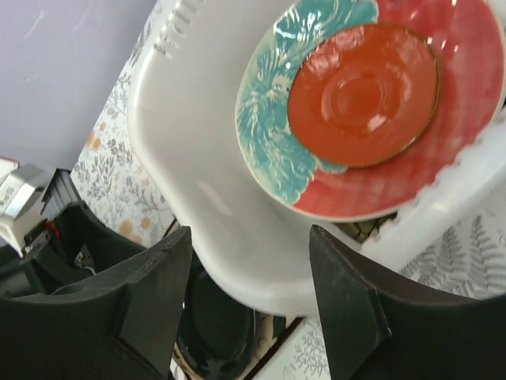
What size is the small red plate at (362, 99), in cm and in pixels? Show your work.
Physical size: about 11.4 cm
Edge pixels: (289, 95), (436, 95)
Apparent size = 436 - 289 = 147 px
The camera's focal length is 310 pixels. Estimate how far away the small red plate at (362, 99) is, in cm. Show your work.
Distance from the camera = focal length * physical size / apparent size = 310 * 11.4 / 147 = 24.0 cm
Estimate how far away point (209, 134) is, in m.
0.350
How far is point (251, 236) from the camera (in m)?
0.260
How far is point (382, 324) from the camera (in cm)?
6.4
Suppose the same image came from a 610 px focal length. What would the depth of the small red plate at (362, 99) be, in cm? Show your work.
Distance from the camera = focal length * physical size / apparent size = 610 * 11.4 / 147 = 47.3 cm
